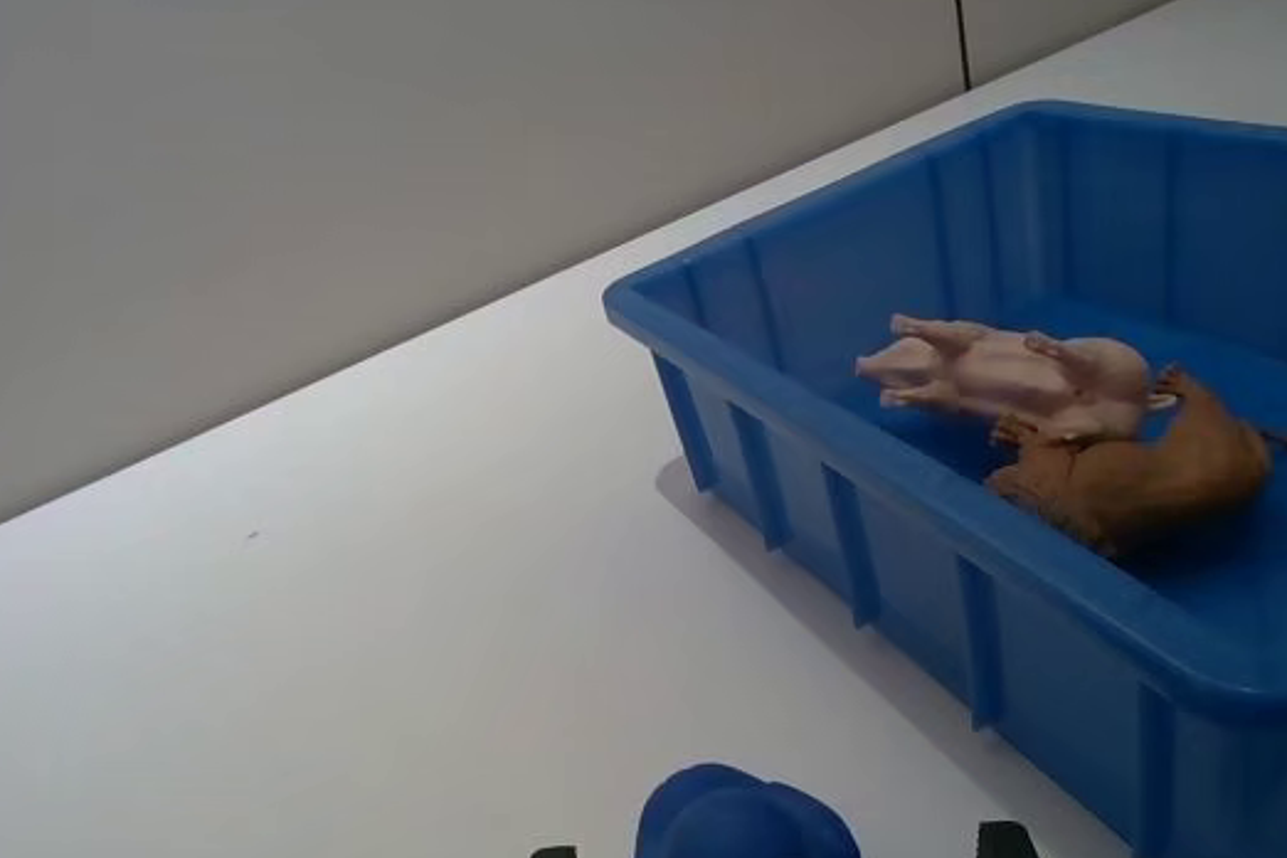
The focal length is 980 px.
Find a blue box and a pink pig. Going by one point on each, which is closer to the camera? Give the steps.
Blue box: pixel (1261, 684), depth ≈ 12.8 cm
Pink pig: pixel (1081, 388), depth ≈ 24.9 cm
Compare the depths: 12.8 < 24.9
Closer to the camera: blue box
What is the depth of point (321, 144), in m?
0.467
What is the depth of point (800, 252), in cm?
31.4
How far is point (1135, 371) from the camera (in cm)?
24.8
